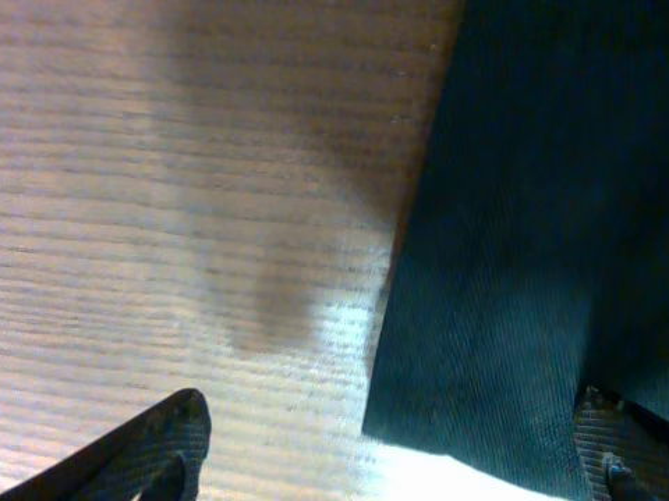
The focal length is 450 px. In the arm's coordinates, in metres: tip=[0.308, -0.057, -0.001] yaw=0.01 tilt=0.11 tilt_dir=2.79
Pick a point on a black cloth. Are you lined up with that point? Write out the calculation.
Black cloth: pixel (618, 265)
Spot straight below the gripper: (395, 373)
Offset right in the image ≈ 0.044 m
Offset up in the image ≈ 0.031 m
Image right, in the arm's axes = (cos(yaw), sin(yaw)) = (cos(0.01), sin(0.01)) = (1.000, 0.010)
Image up, in the arm's axes = (-sin(yaw), cos(yaw)) = (-0.010, 1.000)
Move = offset right * image right + offset up * image up = 0.044 * (1.000, 0.010) + 0.031 * (-0.010, 1.000) = (0.044, 0.031) m
Target = tip + move = (0.308, -0.057) + (0.044, 0.031) = (0.352, -0.026) m
Length of the move = sqrt(0.044^2 + 0.031^2) = 0.054 m
Lined up (within 0.02 m)? 0.054 >= 0.02, so no
